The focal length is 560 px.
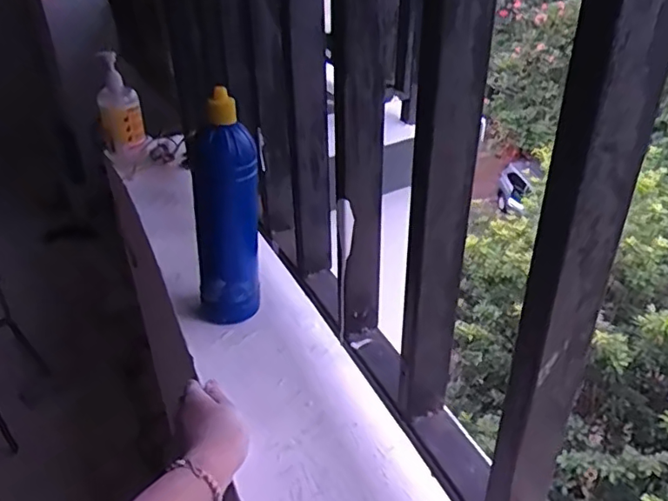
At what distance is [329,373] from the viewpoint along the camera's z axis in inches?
24.49

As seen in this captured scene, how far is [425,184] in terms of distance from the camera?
0.353m

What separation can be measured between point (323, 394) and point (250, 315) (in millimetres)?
164

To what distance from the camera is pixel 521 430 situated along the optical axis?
1.039ft

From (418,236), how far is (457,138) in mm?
70

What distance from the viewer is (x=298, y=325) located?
2.310 ft

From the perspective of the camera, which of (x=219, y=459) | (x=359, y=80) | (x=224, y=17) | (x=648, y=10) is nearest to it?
(x=648, y=10)

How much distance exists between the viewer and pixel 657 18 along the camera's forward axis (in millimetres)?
206

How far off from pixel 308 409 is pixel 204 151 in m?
0.298

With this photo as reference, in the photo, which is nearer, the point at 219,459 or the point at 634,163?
the point at 634,163

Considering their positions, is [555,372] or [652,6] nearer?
[652,6]

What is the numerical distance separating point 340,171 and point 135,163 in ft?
2.666

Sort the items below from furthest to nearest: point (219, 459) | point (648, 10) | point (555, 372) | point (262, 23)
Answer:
point (262, 23) > point (219, 459) > point (555, 372) > point (648, 10)

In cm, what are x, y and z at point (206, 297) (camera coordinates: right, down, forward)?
(-15.7, 5.8, 69.1)

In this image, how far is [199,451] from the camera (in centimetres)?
48.2

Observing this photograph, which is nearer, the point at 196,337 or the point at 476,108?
the point at 476,108

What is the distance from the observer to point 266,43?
643 millimetres

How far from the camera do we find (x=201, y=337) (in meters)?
0.674

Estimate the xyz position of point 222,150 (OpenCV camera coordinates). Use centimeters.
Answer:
(-11.7, -10.6, 59.0)

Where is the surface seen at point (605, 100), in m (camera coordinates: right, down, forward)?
(0.105, -0.058, 0.216)

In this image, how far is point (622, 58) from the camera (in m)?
0.209

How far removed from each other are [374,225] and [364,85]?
0.128m

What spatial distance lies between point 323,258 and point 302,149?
5.27 inches
